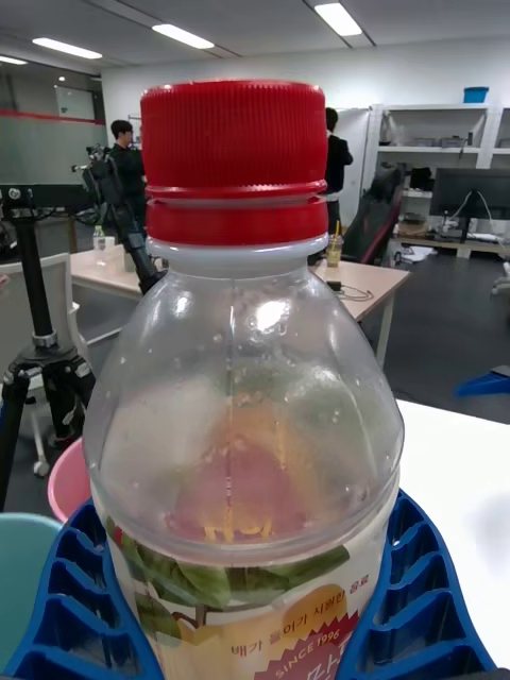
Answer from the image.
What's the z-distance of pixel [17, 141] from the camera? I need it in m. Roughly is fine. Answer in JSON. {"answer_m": 6.6}
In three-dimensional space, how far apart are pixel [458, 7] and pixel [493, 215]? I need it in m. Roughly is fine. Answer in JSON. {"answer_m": 3.0}
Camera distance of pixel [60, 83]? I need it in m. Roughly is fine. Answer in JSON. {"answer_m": 6.8}
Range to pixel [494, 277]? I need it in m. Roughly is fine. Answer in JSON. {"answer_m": 4.7}
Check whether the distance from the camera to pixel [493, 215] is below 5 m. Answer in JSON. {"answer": true}
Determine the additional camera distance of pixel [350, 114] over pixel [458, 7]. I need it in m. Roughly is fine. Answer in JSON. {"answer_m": 0.9}
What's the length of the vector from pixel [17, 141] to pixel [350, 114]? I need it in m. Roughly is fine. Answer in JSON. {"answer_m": 5.2}
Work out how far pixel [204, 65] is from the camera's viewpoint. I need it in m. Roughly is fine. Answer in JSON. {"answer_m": 6.9}
